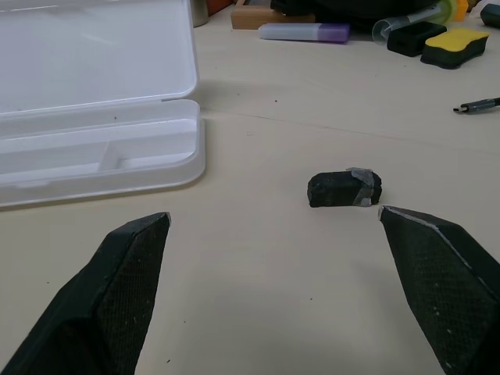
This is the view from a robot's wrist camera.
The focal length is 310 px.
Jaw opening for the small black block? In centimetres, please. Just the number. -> 2.0
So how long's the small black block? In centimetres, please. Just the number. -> 4.1
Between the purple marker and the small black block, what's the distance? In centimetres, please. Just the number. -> 29.3
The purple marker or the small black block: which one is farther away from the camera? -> purple marker
